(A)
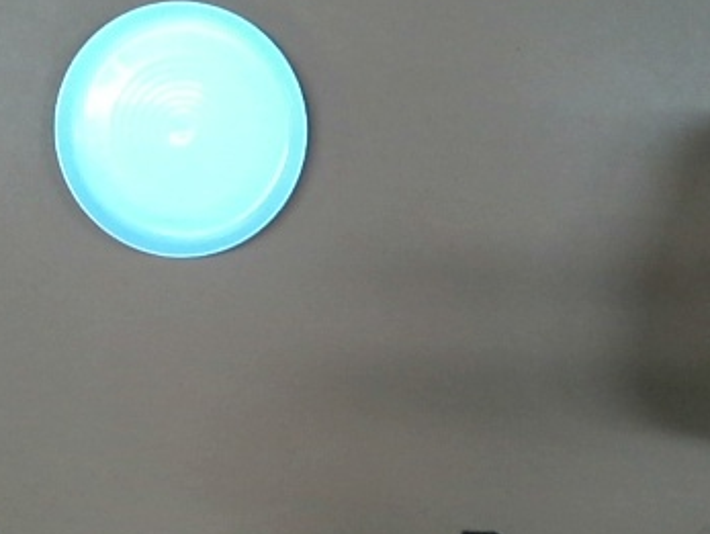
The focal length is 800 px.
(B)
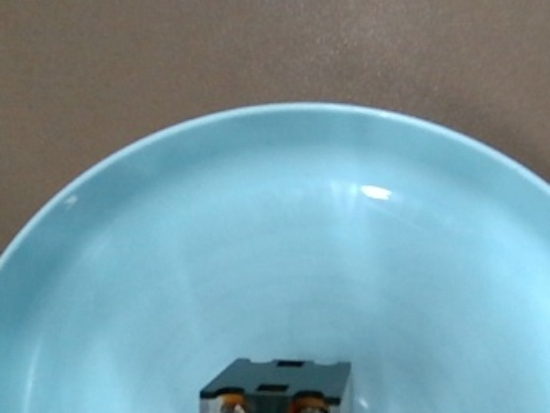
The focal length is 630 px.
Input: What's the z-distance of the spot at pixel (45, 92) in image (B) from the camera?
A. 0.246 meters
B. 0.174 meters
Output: B
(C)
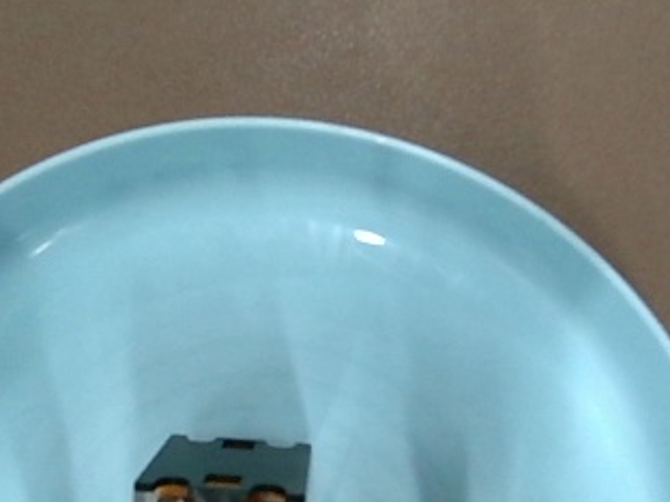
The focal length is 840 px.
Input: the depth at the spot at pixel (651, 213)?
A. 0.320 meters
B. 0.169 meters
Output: B
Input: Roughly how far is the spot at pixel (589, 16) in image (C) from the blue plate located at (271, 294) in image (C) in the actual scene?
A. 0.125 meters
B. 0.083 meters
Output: B
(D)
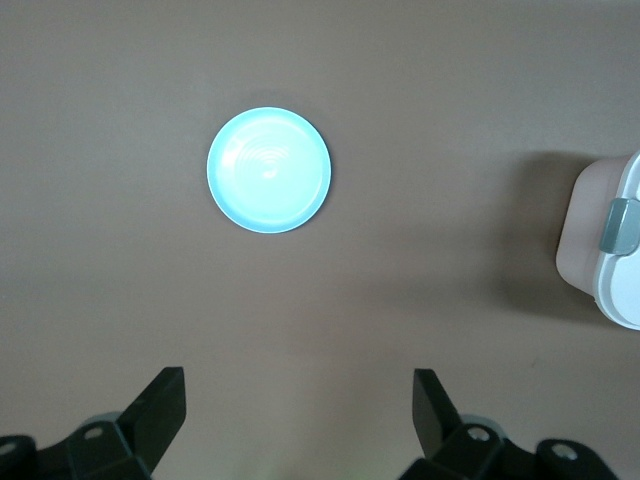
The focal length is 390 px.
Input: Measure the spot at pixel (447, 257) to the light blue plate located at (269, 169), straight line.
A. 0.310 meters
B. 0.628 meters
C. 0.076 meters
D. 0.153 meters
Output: A
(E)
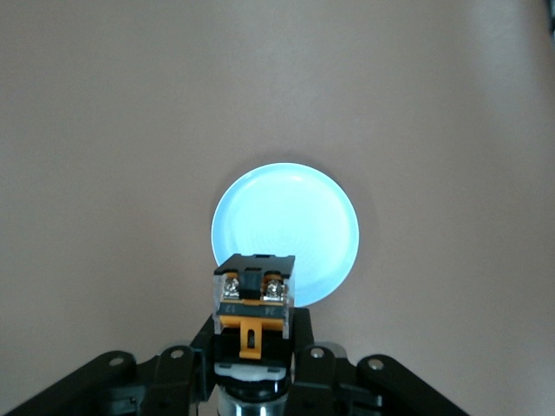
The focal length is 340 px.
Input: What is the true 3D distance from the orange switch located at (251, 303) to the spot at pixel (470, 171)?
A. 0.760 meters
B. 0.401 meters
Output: B
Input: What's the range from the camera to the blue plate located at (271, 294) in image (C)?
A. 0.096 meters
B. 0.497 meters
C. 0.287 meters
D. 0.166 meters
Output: D
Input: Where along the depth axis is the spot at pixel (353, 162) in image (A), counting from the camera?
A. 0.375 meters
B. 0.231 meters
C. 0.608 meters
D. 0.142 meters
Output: C
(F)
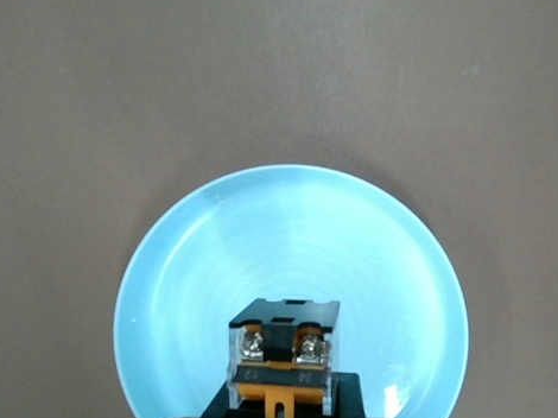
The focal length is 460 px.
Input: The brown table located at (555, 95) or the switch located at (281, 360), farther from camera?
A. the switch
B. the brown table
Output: B
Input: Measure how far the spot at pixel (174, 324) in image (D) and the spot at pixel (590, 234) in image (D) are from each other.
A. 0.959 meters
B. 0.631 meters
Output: B
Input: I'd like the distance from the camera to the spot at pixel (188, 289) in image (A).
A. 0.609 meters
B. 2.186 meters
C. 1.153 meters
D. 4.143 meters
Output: A
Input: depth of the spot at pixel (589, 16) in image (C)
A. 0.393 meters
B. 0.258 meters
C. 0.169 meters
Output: C
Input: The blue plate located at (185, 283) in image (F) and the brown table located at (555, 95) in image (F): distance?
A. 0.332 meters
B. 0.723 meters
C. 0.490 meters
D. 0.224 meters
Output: D
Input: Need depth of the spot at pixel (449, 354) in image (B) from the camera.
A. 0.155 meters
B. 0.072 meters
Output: A
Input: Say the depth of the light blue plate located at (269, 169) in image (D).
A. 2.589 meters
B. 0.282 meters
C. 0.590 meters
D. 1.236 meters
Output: C
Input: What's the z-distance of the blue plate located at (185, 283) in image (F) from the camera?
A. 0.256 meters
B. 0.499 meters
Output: A
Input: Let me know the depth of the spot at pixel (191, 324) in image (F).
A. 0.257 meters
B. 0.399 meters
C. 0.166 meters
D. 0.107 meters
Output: A
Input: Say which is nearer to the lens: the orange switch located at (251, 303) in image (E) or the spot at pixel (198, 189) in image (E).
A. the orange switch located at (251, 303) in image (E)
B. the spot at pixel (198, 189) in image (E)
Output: A
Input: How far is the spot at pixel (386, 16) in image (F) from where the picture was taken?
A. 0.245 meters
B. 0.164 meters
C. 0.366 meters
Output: A
